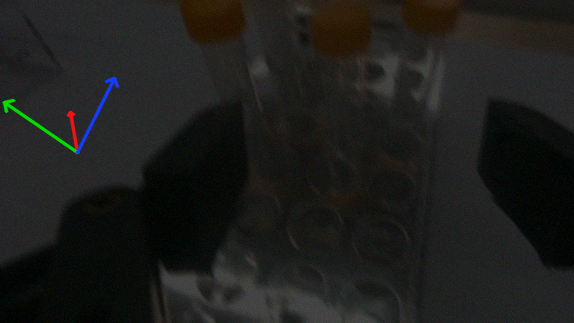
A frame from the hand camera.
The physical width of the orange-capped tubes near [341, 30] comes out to 20 millimeters.
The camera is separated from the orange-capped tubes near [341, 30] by 116 millimeters.
